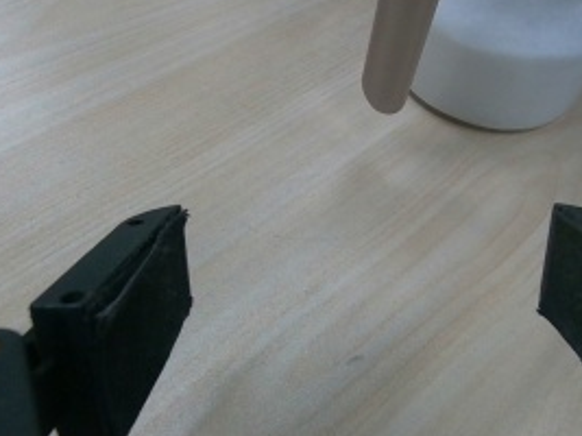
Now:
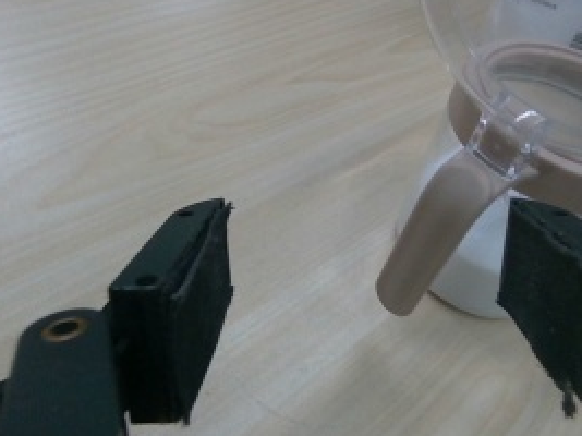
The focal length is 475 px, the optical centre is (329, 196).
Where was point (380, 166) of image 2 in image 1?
[372, 0]
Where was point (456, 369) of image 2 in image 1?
[465, 181]
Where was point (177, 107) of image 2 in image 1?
out of view
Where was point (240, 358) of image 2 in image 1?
[217, 181]
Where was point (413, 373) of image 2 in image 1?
[414, 187]
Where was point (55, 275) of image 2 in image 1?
[13, 116]
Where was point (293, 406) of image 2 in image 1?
[277, 222]
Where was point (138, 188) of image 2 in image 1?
[101, 35]
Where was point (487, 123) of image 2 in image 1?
out of view
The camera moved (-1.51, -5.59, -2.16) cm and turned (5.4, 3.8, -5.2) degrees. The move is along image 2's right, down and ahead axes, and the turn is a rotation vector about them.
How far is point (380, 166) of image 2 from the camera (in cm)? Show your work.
Match in image 1: (372, 0)
Lens distortion: small
With the camera's turn undone = (372, 0) rotated by (-5.4, -3.8, 5.2) degrees = (354, 54)
Disparity in y = 54 - 166 = -112 px
Pixels from centre = 54 - 196 = -142 px
Depth = (focal length * move down - pixels from centre * move ahead) / disparity = (475 * (-5.59) - (-142) * (-2.16)) / (-112) = (-2655.25 - 306.72) / (-112) = -2961.97 / (-112) = 26.4 cm
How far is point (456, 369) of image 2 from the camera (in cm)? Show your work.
Match in image 1: (465, 181)
Lens distortion: small
With the camera's turn undone = (465, 181) rotated by (-5.4, -3.8, 5.2) degrees = (431, 236)
Disparity in y = 236 - 369 = -133 px
Pixels from centre = 236 - 196 = 40 px
Depth = (focal length * move down - pixels from centre * move ahead) / disparity = (475 * (-5.59) - 40 * (-2.16)) / (-133) = (-2655.25 - (-86.4)) / (-133) = -2568.85 / (-133) = 19.3 cm
